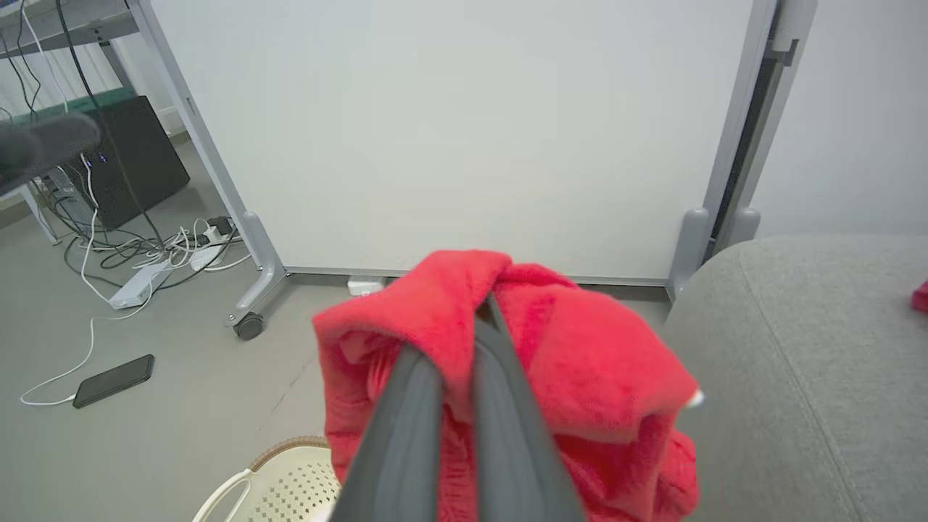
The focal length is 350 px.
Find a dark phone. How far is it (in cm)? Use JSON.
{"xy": [117, 379], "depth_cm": 75.9}
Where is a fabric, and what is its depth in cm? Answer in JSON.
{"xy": [797, 332], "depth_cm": 26.2}
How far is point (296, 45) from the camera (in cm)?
58.4
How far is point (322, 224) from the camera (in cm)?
80.8
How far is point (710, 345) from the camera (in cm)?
32.6
